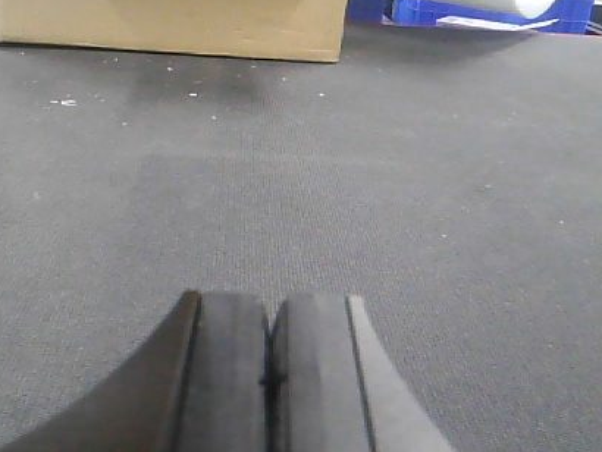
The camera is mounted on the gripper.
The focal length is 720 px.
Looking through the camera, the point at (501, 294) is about 0.427 metres away.
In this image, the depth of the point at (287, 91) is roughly 0.787 metres.
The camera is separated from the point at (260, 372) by 0.096 metres.
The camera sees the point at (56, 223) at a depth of 0.447 metres.
